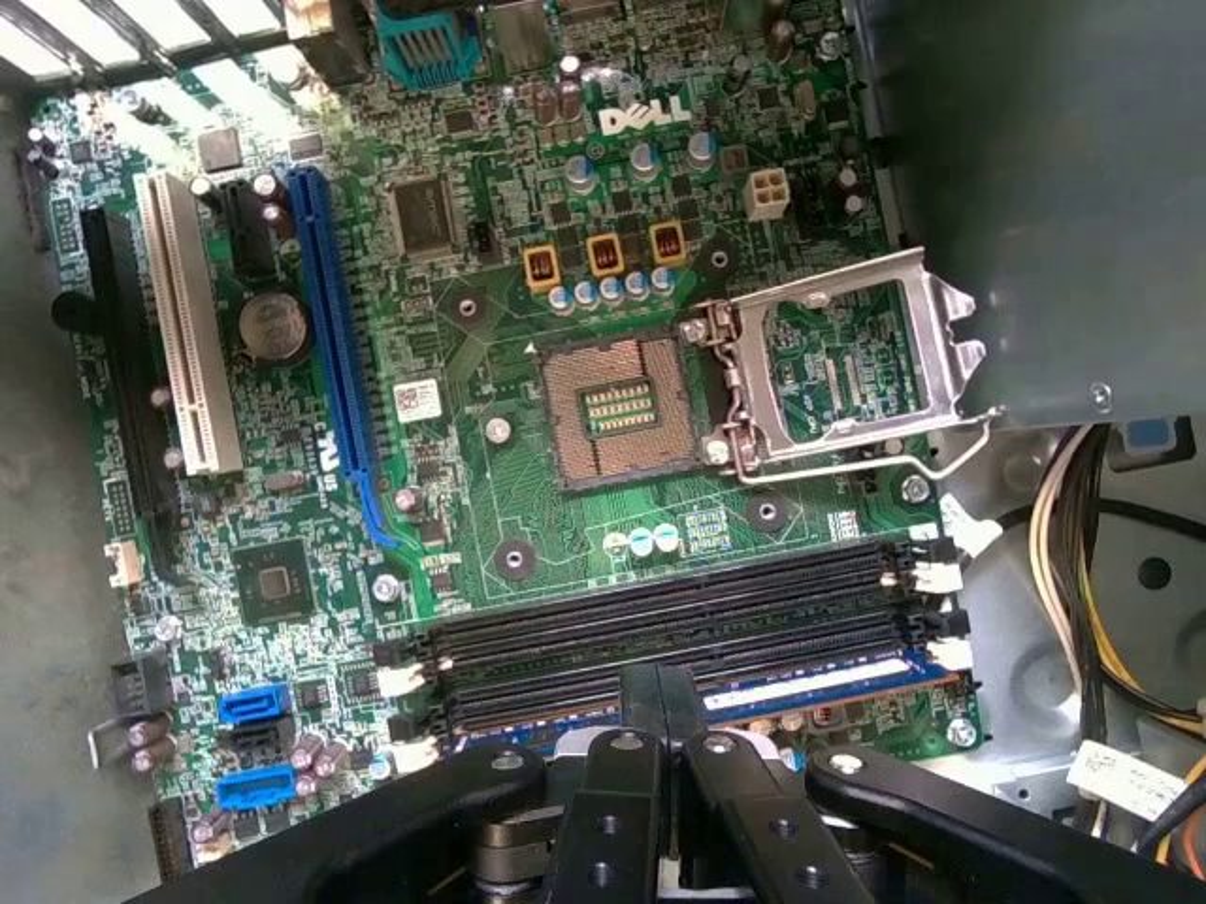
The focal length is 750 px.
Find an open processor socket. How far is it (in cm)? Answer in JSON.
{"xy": [613, 400], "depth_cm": 21.7}
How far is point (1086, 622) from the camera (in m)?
0.21
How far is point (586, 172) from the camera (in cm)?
21.1
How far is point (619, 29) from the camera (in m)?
0.22
